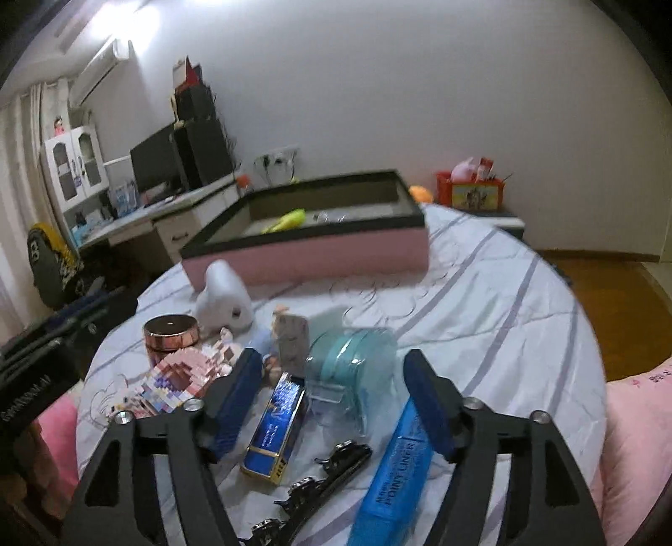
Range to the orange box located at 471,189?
Somewhere near 40.6 inches.
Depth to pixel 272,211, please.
Estimated at 17.8 inches.
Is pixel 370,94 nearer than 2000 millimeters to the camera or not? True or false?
True
